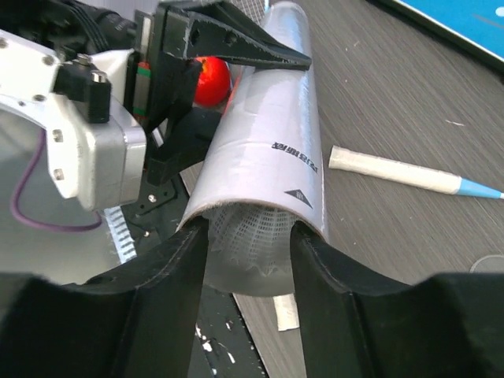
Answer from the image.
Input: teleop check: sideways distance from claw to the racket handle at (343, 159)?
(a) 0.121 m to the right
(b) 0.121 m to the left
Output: (a) 0.121 m to the right
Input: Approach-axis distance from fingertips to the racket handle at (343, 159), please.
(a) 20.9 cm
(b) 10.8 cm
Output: (a) 20.9 cm
